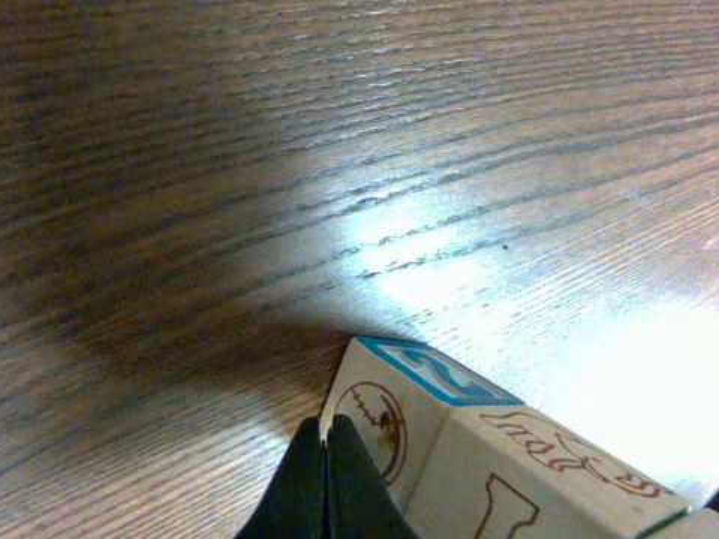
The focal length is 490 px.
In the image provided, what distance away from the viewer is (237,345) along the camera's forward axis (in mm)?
95

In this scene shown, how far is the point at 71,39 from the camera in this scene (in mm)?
64

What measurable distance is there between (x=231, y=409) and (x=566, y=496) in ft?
0.21

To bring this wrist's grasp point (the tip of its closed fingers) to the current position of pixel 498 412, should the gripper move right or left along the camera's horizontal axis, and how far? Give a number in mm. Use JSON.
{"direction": "right", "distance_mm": 33}

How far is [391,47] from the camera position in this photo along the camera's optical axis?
0.313 feet

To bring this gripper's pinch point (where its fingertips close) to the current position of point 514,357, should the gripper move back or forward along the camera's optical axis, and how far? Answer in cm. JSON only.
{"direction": "forward", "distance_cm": 6.4}

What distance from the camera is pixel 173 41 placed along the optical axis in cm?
7.2

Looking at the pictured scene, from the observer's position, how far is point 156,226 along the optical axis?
7.9 centimetres

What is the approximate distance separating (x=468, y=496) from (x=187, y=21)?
89mm

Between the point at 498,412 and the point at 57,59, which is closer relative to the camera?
the point at 57,59

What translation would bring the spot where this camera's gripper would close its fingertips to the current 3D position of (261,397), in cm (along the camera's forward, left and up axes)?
(0.8, 1.4, 0.6)

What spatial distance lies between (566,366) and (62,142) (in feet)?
0.57

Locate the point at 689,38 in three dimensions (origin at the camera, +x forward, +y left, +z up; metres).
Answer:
(0.161, -0.105, 0.074)

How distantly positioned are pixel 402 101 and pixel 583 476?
0.250 feet

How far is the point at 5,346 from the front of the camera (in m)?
0.07

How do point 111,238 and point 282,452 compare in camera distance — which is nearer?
point 111,238

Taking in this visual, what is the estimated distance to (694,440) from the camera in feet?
1.05

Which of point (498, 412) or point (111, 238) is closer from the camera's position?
point (111, 238)

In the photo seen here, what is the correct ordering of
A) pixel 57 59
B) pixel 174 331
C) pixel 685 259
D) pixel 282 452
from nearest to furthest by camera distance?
pixel 57 59 < pixel 174 331 < pixel 282 452 < pixel 685 259

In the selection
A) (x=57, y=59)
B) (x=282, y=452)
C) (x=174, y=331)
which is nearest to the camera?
(x=57, y=59)

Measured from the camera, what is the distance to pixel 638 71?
0.490 ft

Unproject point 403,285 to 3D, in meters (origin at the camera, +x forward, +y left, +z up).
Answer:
(0.118, -0.010, -0.004)

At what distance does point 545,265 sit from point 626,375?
0.333 ft

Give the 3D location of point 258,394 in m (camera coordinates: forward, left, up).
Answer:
(0.102, 0.022, -0.027)

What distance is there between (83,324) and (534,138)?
0.11 meters

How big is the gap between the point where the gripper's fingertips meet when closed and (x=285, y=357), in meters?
0.02

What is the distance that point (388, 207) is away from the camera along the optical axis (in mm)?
108
